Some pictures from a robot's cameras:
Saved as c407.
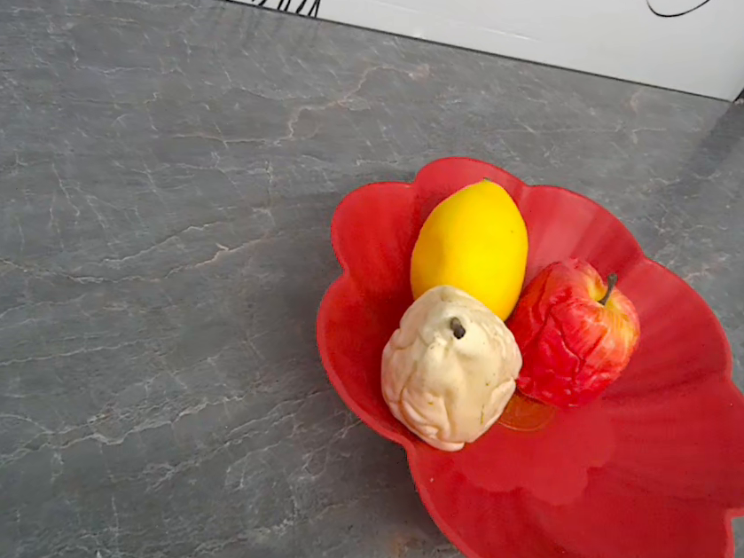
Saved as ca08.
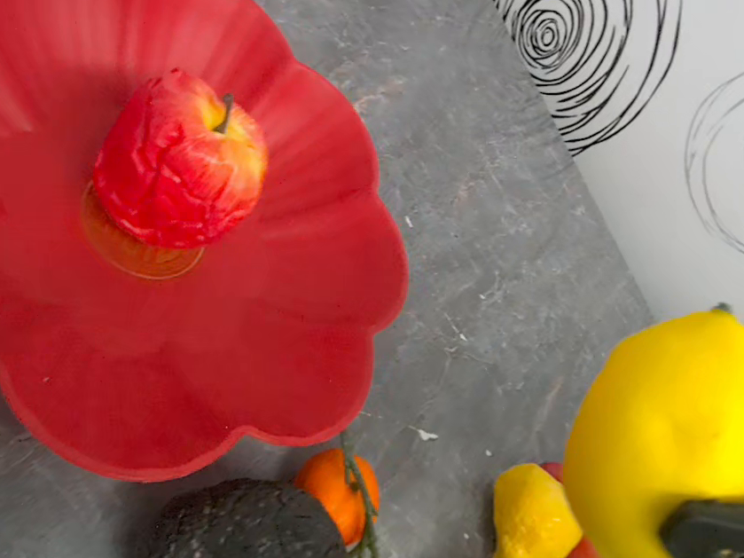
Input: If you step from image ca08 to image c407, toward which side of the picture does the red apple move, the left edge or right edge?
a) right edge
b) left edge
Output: a
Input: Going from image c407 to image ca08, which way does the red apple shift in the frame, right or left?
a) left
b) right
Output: a
